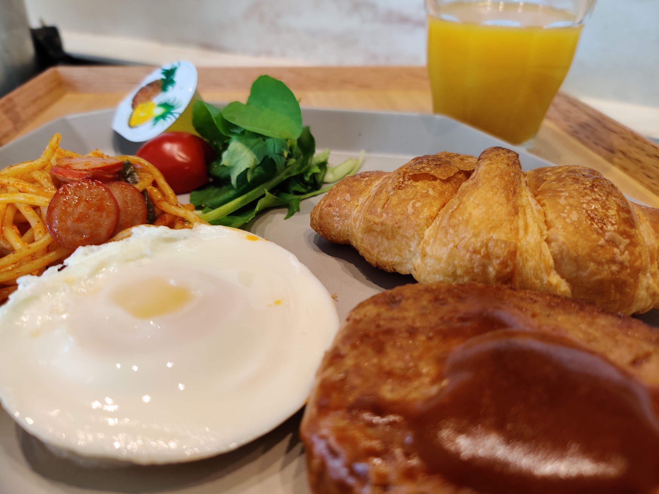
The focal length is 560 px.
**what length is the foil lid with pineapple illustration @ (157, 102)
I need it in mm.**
43 mm

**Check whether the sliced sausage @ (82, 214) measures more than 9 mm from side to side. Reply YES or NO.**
YES

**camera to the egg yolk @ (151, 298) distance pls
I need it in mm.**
147 mm

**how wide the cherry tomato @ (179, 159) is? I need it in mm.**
28 mm

